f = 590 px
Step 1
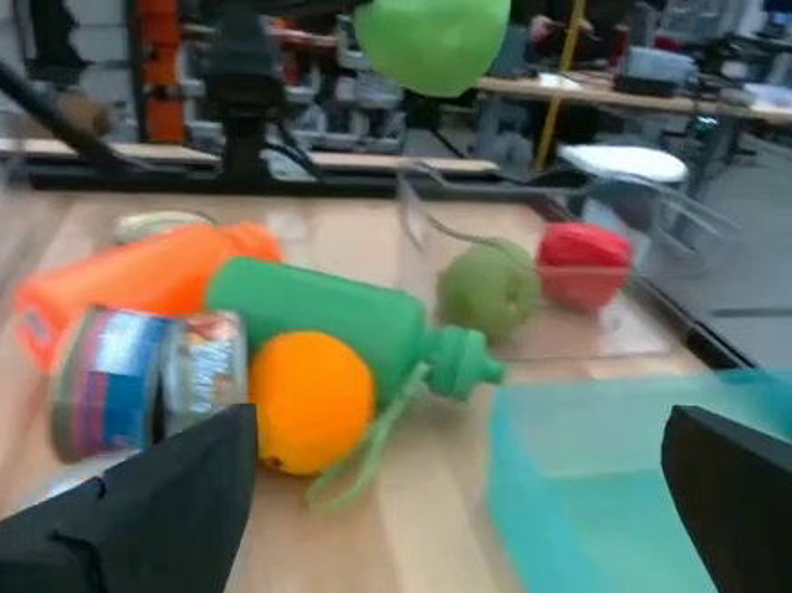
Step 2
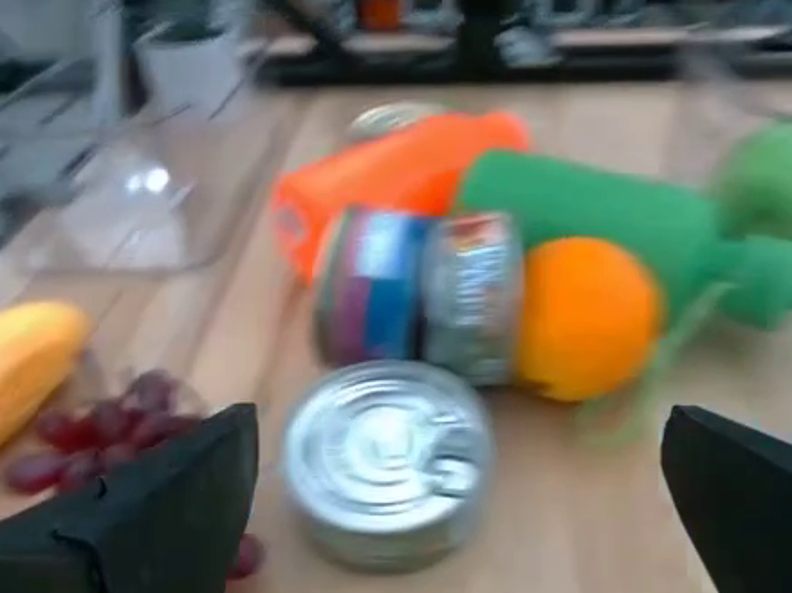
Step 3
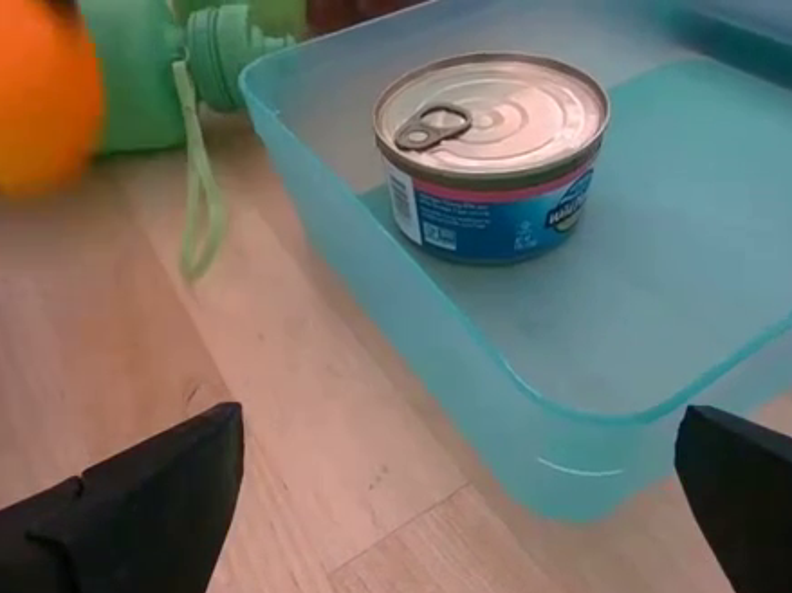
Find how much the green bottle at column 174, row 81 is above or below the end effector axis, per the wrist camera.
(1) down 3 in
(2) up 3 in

(2) up 3 in

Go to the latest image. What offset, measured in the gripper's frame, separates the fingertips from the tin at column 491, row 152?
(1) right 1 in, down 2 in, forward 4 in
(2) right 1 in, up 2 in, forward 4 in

(2) right 1 in, up 2 in, forward 4 in

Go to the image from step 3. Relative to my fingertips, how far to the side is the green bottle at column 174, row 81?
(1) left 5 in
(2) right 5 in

(1) left 5 in

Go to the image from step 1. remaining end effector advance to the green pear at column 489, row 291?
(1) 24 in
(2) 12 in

(2) 12 in

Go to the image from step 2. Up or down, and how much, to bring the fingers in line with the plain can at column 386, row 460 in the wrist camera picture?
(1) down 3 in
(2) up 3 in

(1) down 3 in

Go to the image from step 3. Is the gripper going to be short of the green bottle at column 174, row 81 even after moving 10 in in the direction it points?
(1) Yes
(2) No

(2) No

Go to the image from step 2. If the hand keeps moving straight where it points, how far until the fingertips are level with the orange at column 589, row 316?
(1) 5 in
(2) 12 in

(1) 5 in

